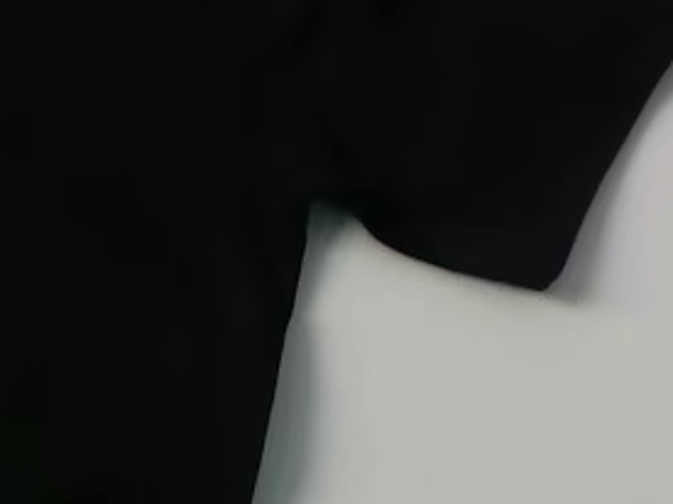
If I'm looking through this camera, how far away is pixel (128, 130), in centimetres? 41.0 centimetres.
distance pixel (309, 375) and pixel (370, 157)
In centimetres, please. 6.3 centimetres.
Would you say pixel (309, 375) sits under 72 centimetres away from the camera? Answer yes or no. Yes.
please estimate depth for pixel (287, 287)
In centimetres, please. 39.1 centimetres.
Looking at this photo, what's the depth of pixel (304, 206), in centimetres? 40.0 centimetres.
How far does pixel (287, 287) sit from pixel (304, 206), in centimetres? 2.4 centimetres.
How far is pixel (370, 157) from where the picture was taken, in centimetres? 40.4 centimetres.
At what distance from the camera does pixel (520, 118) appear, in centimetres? 40.8 centimetres.
